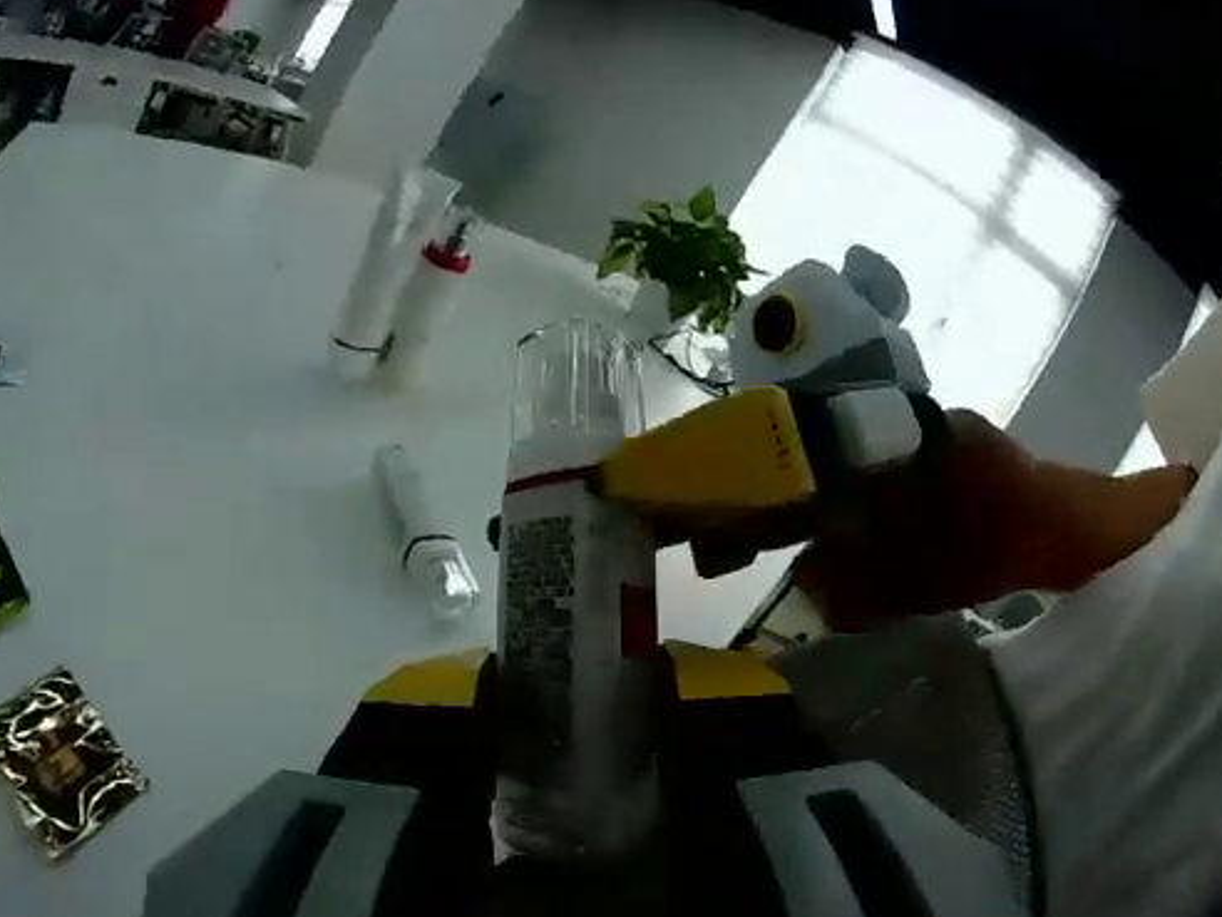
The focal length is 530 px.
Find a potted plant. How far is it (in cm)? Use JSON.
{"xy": [684, 247], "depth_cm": 113.8}
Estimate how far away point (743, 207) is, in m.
2.465
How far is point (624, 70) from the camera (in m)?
2.695
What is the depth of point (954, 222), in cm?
188.8
